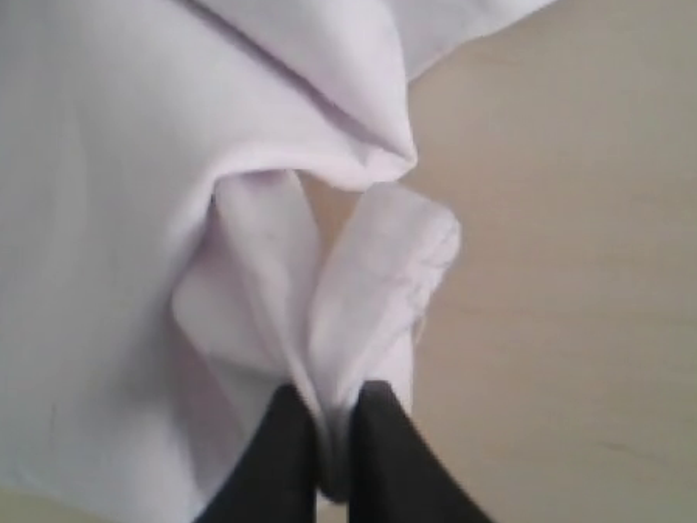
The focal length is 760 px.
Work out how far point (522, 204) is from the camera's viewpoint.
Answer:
21.8 centimetres.
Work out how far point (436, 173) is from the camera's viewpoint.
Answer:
22.5 centimetres.
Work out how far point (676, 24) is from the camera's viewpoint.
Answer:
20.7 centimetres.
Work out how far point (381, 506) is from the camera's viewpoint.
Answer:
8.4 centimetres.
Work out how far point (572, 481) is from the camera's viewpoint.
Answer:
21.5 centimetres.
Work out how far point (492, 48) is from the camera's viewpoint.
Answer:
22.2 centimetres.
